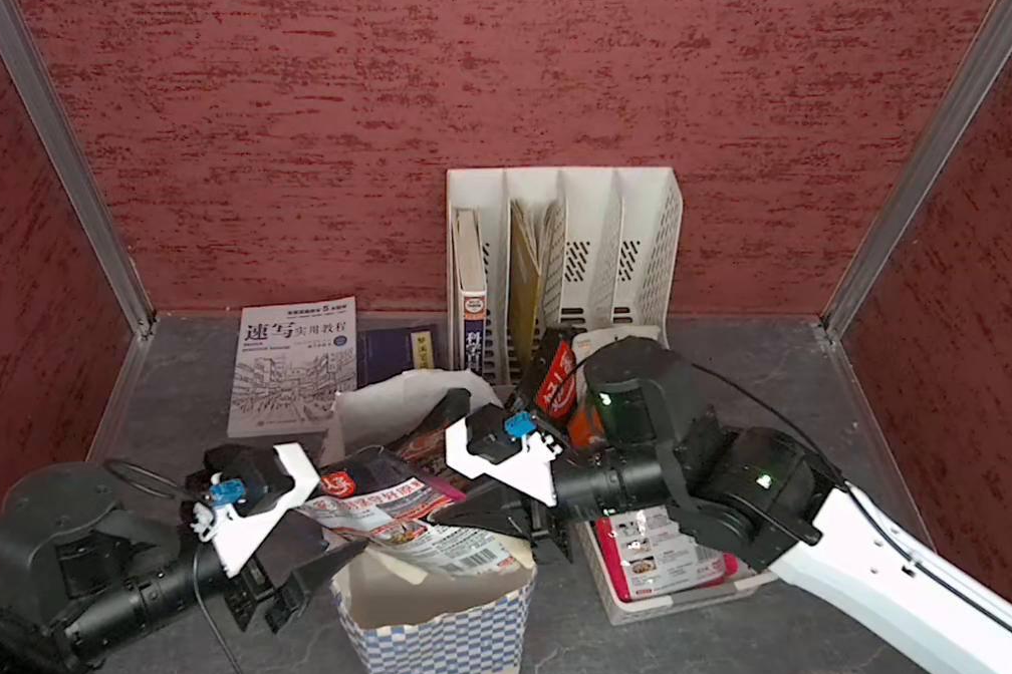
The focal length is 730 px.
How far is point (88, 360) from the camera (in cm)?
111.4
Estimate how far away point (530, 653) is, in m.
0.875
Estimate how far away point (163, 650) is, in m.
0.874
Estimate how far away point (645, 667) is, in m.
0.868
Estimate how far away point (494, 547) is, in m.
0.623
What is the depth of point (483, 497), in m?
0.561
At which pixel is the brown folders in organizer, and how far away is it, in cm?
(535, 257), 98.6 cm
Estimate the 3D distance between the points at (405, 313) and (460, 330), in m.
0.320
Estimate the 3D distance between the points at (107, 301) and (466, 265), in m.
0.629
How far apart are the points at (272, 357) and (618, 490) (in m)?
0.759
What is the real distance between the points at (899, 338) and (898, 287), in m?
0.078
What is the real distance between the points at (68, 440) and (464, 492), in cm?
74.6
